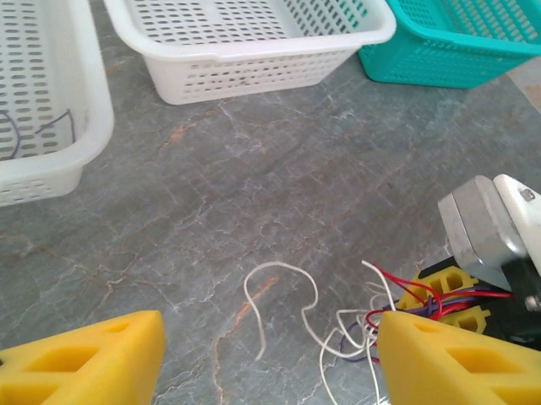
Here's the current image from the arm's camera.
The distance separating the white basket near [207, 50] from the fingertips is 213 mm.
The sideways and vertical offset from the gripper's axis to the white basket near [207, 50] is 47 mm to the left and 68 mm up.
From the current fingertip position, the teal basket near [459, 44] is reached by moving 198 mm to the right, 72 mm up and 320 mm forward.
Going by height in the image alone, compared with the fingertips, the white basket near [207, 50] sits higher.
